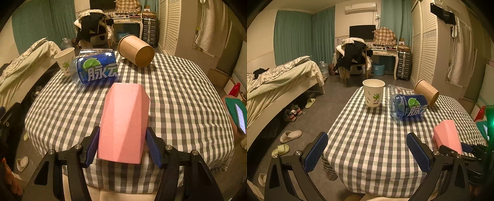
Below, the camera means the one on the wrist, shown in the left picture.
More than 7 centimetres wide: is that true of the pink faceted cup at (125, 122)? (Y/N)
N.

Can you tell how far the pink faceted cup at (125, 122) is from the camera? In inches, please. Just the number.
3.8

